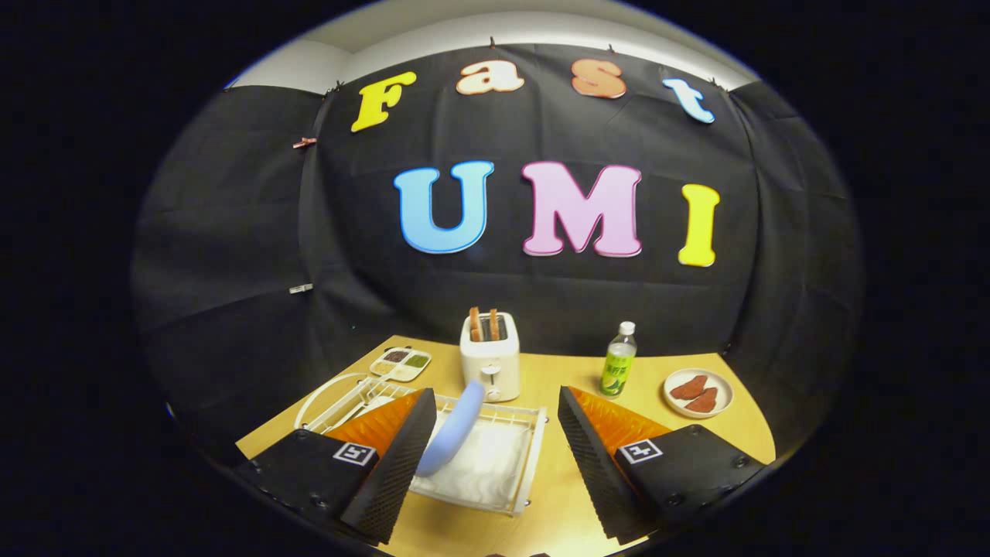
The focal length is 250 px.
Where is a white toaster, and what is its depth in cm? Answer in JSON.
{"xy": [489, 357], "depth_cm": 45.7}
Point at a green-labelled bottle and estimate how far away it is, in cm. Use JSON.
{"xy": [619, 360], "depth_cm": 45.5}
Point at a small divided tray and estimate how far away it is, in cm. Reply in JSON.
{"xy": [401, 363], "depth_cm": 60.6}
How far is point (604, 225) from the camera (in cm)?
63.2
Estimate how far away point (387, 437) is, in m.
0.082
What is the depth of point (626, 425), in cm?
8.8
